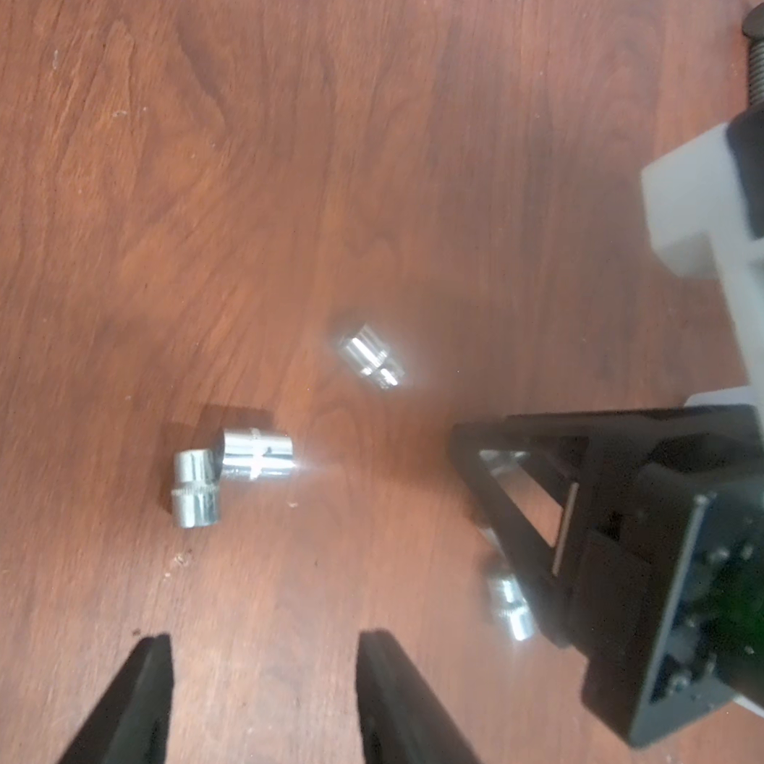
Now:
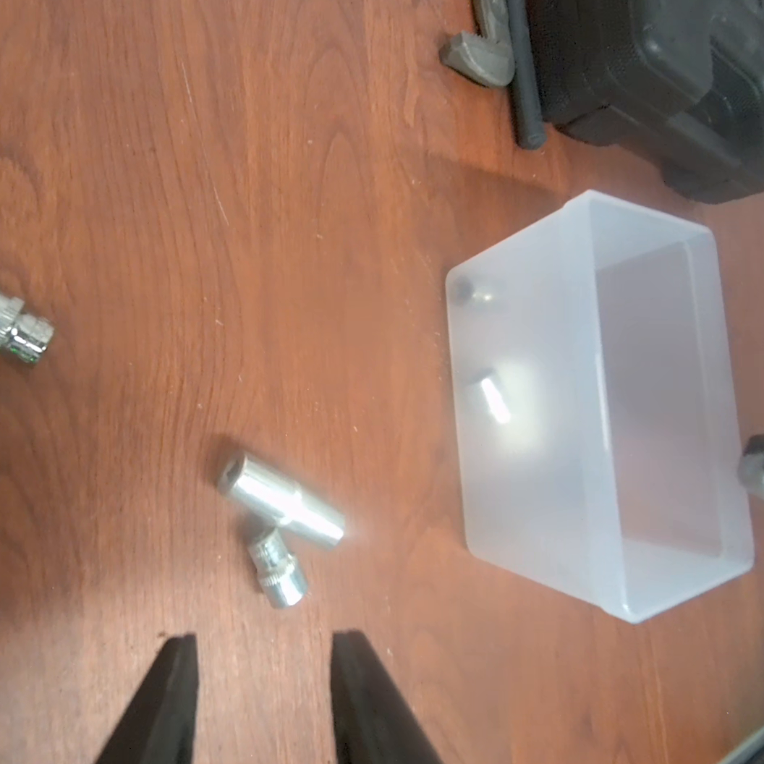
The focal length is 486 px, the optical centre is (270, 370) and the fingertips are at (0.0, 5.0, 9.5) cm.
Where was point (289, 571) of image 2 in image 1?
[520, 611]
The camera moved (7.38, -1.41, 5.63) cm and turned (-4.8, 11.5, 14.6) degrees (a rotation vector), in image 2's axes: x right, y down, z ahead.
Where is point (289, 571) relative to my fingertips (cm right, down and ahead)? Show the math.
Same point in image 1: (520, 611)
Lens distortion: small
With the camera's turn undone = (520, 611) rotated by (4.8, -11.5, -14.6) degrees = (443, 495)
Shift in x = 443 - 289 = 154 px
Pixels from centre = 443 - 270 = 173 px
Depth = (focal length × move right - pixels from centre × move ahead) / shift = (486 × 7.38 - 173 × 5.63) / 154 = (3586.68 - 973.99) / 154 = 2612.69 / 154 = 17.0 cm
Right of the camera ≈ 0.7 cm
Down from the camera ≈ 6.6 cm
Offset = (right, down, depth) - fingertips = (0.7, 6.6, 17.0) - (0.0, 5.0, 9.5) = (0.7, 1.6, 7.5) cm
Between the fingers? no
